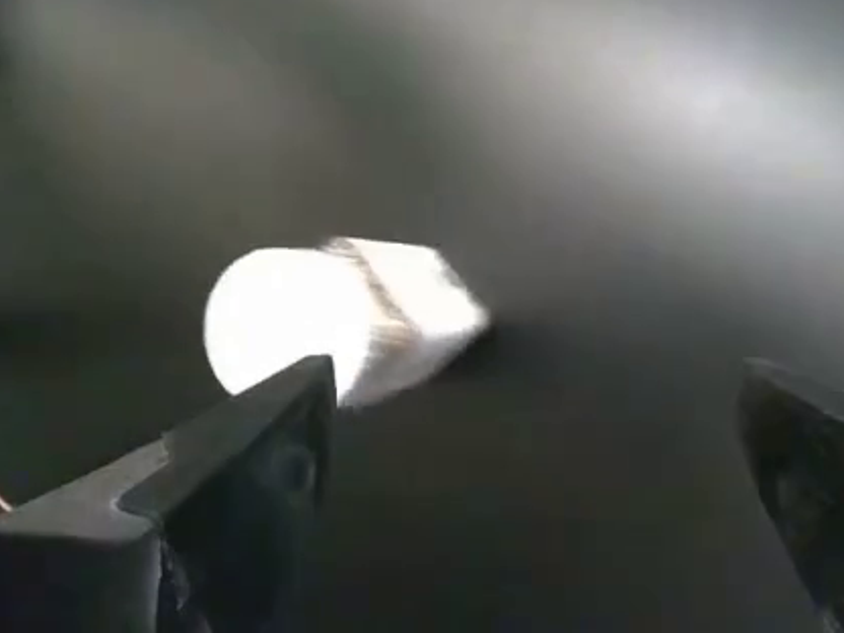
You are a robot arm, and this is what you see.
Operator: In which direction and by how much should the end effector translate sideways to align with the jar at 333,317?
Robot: 4.7 centimeters left.
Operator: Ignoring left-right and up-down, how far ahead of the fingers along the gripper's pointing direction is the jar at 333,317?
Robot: 7.0 centimeters.
